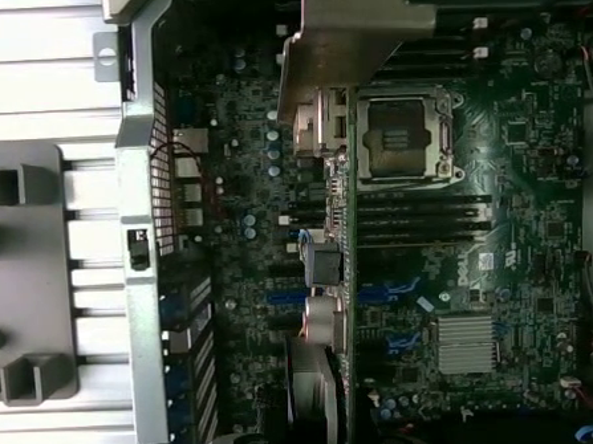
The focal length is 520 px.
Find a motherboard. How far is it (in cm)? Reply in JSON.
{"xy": [454, 183], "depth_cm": 39.3}
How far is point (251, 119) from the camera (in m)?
0.390
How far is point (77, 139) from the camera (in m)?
0.412
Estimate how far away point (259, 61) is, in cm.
38.6
